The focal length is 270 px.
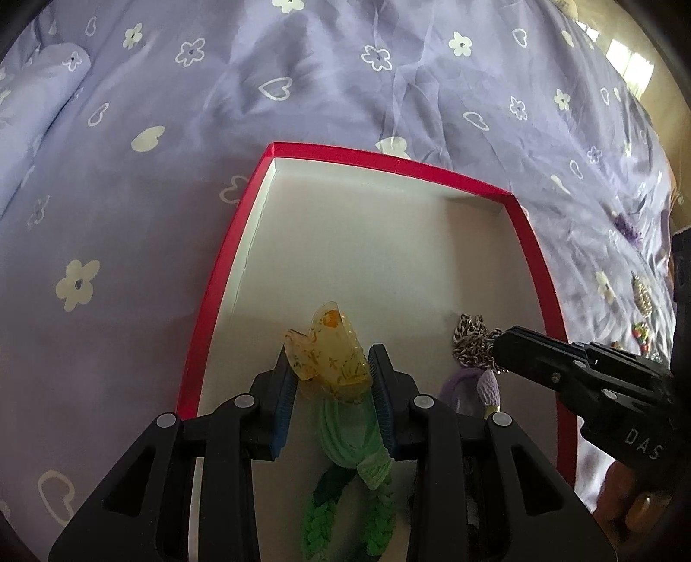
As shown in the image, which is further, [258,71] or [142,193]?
[258,71]

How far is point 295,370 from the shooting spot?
100 mm

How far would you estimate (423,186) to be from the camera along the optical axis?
19.5cm

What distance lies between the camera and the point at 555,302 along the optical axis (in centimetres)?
13.5

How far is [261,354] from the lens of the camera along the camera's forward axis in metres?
0.13

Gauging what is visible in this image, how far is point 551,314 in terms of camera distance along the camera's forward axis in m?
0.14

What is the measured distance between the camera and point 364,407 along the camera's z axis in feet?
0.35

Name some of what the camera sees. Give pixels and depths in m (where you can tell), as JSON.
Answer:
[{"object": "purple bedspread", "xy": [346, 78], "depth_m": 0.237}, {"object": "red-rimmed box", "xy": [389, 163], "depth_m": 0.185}, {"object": "lilac bow", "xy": [475, 385], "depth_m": 0.127}, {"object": "green braided band", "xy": [346, 502]}]

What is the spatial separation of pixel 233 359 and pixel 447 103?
35.5 centimetres

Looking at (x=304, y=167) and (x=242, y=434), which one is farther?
(x=304, y=167)

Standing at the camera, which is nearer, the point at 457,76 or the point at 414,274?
the point at 414,274

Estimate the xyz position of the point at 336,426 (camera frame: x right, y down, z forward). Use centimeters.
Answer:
(0.1, 6.1, 10.3)

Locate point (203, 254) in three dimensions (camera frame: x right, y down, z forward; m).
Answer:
(-0.078, -0.018, 0.147)

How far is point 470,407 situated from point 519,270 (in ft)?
0.38

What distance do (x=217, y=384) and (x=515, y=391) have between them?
17.2cm

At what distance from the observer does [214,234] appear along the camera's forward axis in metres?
0.15

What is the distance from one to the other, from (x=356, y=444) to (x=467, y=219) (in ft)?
0.60

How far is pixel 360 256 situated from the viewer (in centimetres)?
16.3
